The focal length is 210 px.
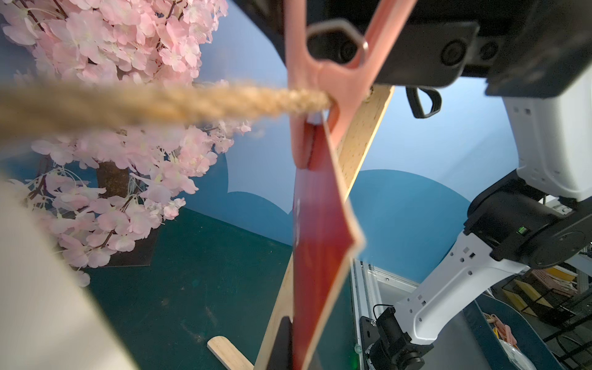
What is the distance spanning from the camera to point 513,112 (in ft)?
0.70

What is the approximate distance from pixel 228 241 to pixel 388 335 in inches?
17.16

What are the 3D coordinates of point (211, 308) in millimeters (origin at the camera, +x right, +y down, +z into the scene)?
(-171, 218, 435)

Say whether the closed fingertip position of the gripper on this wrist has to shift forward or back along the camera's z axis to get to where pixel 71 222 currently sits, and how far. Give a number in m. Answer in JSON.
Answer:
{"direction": "forward", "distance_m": 0.151}

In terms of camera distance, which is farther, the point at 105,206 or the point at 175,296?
the point at 175,296

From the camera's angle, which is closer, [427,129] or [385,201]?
[427,129]

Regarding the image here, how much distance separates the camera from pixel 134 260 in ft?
1.51

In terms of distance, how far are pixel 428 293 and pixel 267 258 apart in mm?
385

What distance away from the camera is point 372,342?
18.83 inches

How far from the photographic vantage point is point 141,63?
0.950 ft

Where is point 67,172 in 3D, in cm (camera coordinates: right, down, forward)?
(-32.7, -3.4, 29.9)

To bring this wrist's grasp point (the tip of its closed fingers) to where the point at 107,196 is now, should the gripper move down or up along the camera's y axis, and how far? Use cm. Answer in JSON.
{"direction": "up", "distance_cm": 5.1}

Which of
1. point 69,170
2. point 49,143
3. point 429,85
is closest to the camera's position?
point 429,85

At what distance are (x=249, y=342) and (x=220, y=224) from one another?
32.5cm

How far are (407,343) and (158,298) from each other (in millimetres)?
481

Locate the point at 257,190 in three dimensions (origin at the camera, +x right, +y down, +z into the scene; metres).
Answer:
(-0.107, -0.017, 0.620)

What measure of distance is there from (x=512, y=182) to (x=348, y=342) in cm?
42.0

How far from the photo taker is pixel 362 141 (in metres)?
0.14

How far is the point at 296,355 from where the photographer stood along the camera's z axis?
6.6 centimetres

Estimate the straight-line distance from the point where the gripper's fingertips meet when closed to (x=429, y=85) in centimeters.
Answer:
10.8

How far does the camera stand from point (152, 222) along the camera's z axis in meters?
0.30

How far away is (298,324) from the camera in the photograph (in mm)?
70

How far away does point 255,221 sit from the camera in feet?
2.19

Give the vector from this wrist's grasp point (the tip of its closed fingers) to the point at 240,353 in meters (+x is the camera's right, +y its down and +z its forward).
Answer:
(-0.096, 0.217, 0.282)

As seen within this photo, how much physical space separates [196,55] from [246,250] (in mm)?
438

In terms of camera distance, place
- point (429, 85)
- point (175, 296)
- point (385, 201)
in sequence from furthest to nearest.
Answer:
point (385, 201), point (175, 296), point (429, 85)

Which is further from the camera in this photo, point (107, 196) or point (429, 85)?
point (107, 196)
